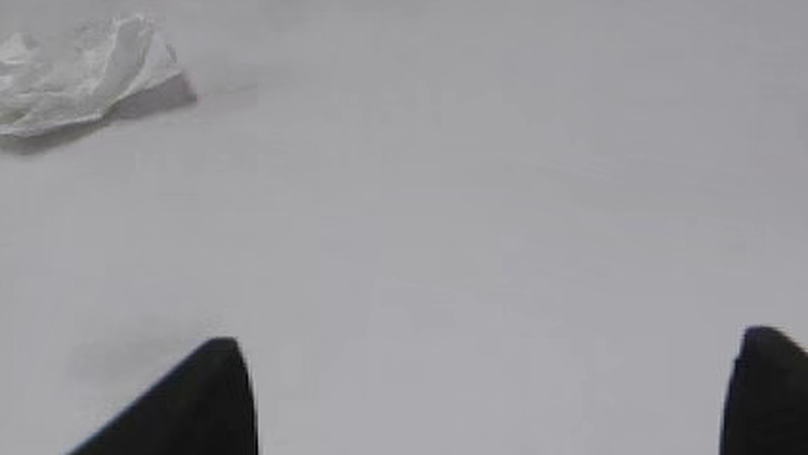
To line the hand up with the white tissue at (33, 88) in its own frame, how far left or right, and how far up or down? left 21 cm, down 6 cm
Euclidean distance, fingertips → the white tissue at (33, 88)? around 39 cm
